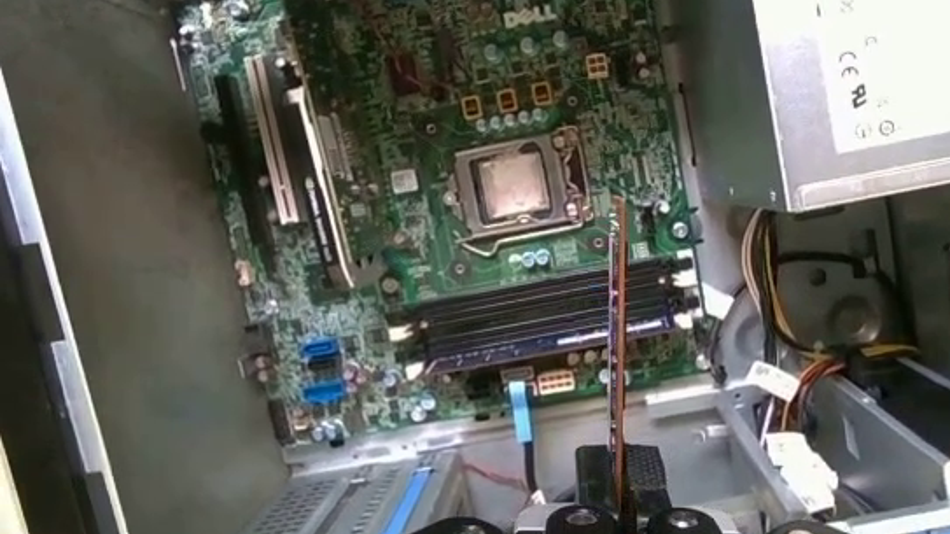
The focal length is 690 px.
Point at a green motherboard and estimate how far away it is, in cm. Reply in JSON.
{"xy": [483, 111], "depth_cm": 36.0}
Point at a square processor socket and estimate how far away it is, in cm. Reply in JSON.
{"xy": [522, 182], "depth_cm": 35.9}
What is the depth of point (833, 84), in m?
0.217
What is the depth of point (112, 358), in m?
0.271
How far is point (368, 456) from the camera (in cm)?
39.2
